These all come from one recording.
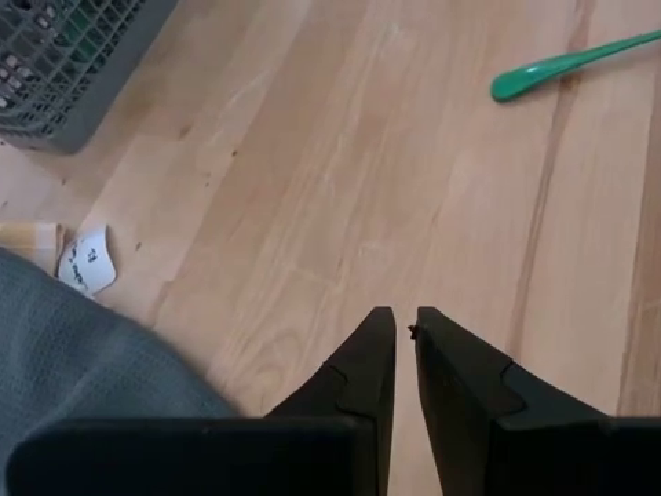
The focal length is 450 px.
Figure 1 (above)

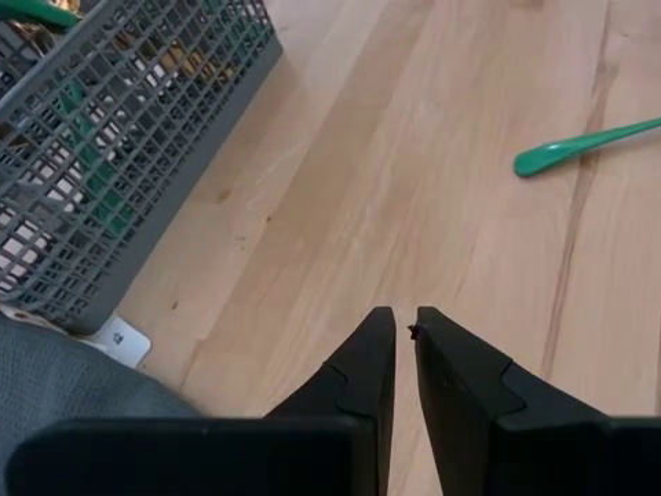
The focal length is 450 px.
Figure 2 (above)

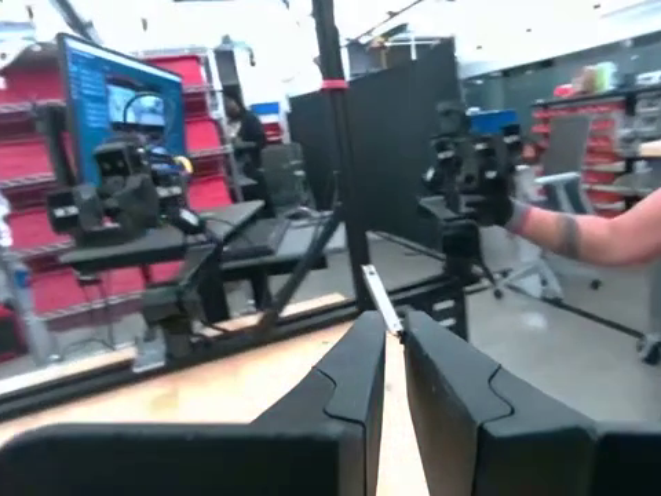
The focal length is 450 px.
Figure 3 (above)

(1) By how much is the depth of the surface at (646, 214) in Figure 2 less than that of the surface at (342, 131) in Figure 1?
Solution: 2.1 inches
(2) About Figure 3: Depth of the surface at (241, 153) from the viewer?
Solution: 122.9 inches
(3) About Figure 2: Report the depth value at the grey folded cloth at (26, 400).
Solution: 10.2 inches
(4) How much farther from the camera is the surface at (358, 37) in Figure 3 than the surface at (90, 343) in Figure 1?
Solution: 185.3 inches
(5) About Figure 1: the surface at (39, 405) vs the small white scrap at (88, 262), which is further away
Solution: the small white scrap at (88, 262)
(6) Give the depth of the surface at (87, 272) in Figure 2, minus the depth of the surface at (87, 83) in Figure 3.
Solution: -37.1 inches
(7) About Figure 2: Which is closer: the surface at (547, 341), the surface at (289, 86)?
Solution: the surface at (547, 341)
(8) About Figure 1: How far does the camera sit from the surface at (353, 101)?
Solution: 11.6 inches
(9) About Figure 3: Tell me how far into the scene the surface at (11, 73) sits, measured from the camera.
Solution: 86.5 inches
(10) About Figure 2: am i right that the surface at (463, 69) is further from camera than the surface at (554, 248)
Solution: yes
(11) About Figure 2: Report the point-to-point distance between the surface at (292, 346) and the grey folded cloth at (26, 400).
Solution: 6.0 inches
